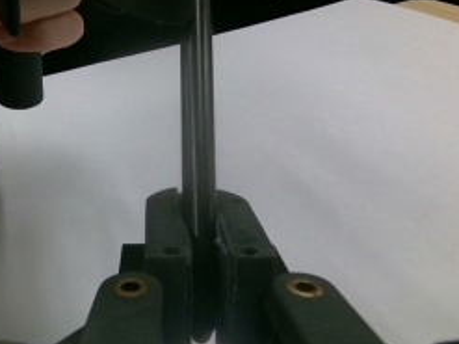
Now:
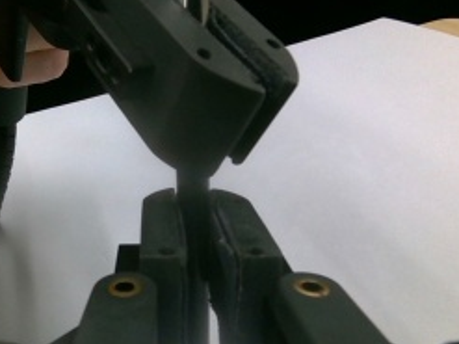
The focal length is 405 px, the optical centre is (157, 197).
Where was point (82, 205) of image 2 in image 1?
[69, 163]
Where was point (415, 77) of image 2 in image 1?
[387, 49]
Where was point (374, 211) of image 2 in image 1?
[343, 164]
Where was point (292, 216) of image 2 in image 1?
[268, 169]
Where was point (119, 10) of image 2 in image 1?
moved
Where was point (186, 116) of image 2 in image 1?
moved
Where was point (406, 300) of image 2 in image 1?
[367, 236]
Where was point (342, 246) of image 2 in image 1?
[313, 194]
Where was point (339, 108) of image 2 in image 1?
[315, 77]
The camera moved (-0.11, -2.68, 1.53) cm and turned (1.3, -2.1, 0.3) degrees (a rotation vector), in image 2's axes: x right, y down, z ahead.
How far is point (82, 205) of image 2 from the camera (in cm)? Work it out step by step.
Match in image 1: (69, 163)
Lens distortion: small
With the camera's turn undone = (69, 163) rotated by (-1.3, 2.1, -0.3) degrees = (84, 173)
Parallax in y = 173 - 205 = -32 px
Pixels from centre = 173 - 197 = -24 px
Depth = (focal length × move down - pixels from centre × move ahead) / parallax = (405 × (-2.68) - (-24) × 1.53) / (-32) = (-1085.4 - (-36.72)) / (-32) = -1048.68 / (-32) = 32.8 cm
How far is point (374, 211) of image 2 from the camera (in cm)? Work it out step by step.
Match in image 1: (343, 164)
Lens distortion: small
With the camera's turn undone = (343, 164) rotated by (-1.3, 2.1, -0.3) degrees = (361, 172)
Parallax in y = 172 - 211 = -39 px
Pixels from centre = 172 - 197 = -25 px
Depth = (focal length × move down - pixels from centre × move ahead) / parallax = (405 × (-2.68) - (-25) × 1.53) / (-39) = (-1085.4 - (-38.25)) / (-39) = -1047.15 / (-39) = 26.9 cm
